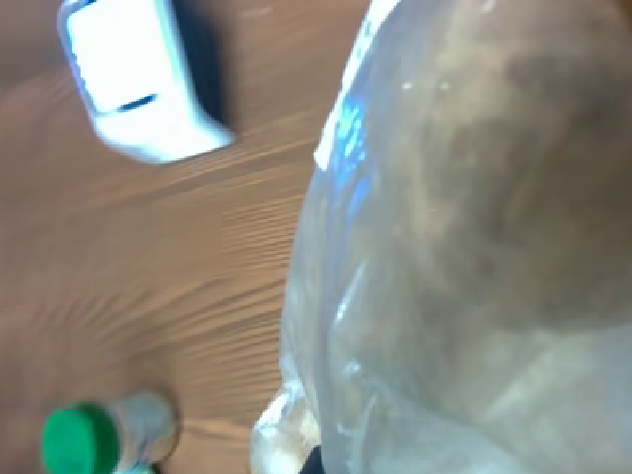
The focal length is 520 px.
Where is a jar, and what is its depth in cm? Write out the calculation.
Position in the image: (107, 438)
Edges: (100, 403), (117, 471)
Apparent size = √((117 - 100)² + (471 - 403)²) = 70 px
True size ≈ 5.5 cm
Depth = focal length × true size / apparent size = 520 × 5.5 / 70 = 40.9 cm
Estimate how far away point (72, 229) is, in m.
0.532
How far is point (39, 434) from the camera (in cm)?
55.9
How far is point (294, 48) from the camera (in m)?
0.404
